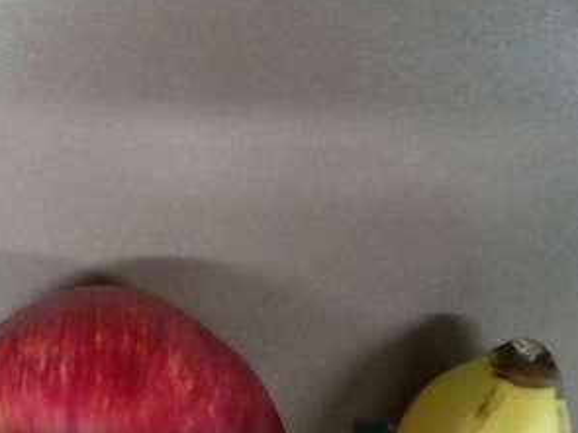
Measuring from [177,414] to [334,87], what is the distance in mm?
84

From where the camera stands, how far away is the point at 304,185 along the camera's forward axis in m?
0.182

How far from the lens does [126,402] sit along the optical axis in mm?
128

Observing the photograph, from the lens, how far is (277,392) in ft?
0.642

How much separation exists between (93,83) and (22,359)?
67 millimetres

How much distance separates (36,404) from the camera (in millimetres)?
125

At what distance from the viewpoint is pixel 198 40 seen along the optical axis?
0.557ft

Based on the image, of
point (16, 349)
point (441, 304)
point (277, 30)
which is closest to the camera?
point (16, 349)

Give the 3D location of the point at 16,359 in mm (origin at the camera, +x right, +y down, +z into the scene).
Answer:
(-49, 26, 132)

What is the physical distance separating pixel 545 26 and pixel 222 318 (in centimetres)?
10.1

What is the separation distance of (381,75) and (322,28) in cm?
1.8

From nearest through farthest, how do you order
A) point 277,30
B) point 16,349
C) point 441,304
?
point 16,349
point 277,30
point 441,304

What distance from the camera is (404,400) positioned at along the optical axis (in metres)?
0.201

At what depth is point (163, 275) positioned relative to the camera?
18.3 cm

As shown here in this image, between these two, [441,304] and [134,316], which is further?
[441,304]

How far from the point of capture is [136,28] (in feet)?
0.548

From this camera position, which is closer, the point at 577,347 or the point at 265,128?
the point at 265,128

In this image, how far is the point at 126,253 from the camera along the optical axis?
0.591ft

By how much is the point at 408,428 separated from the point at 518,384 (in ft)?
0.090

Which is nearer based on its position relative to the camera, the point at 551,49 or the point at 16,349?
the point at 16,349

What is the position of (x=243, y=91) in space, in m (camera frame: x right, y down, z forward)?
(-0.011, -0.029, 0.174)

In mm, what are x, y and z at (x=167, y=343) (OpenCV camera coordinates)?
(-22, 23, 139)

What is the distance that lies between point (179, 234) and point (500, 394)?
0.260 ft
